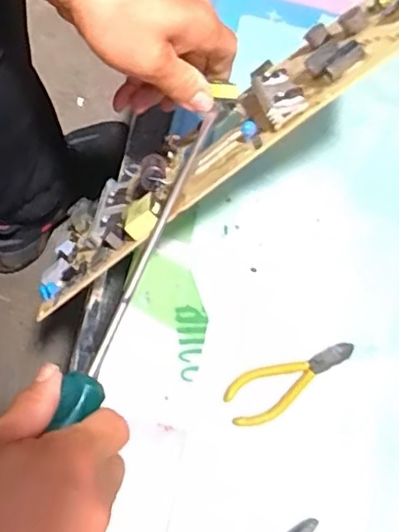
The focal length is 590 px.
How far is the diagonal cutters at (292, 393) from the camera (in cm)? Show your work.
Edges: (223, 400), (353, 352)
True size: about 10.3 cm
Size in pixels = sqrt((353 - 223)^2 + (400 - 352)^2) = 139 px
Depth = focal length * true size / size in pixels = 590 * 10.3 / 139 = 43.7 cm
